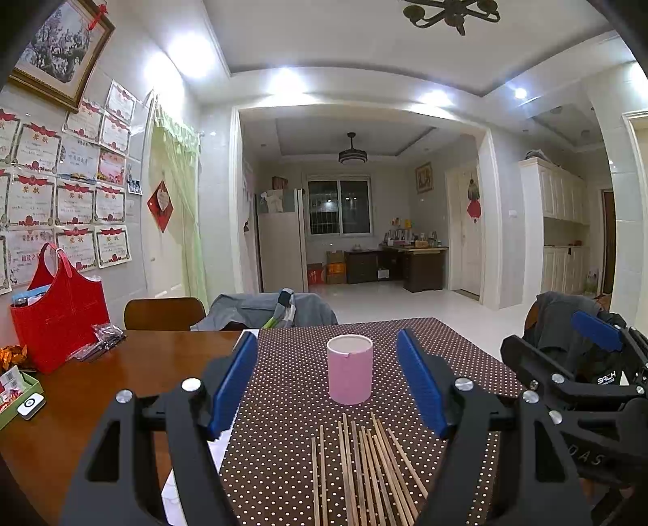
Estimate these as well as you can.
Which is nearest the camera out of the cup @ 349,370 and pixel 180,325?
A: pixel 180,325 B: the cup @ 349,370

B

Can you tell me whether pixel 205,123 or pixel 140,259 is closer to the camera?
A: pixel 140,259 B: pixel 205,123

A

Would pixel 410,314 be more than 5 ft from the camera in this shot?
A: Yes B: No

A

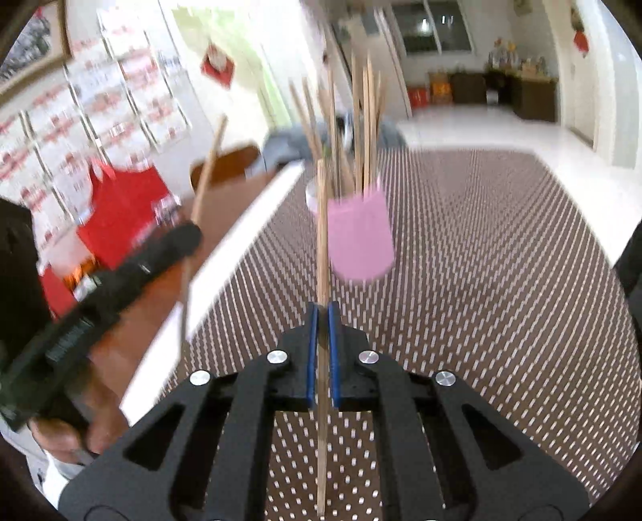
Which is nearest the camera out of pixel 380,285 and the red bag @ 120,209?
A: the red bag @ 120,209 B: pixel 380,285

B

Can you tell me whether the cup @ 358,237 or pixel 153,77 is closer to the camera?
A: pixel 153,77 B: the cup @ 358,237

B

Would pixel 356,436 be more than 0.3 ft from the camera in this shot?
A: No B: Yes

B

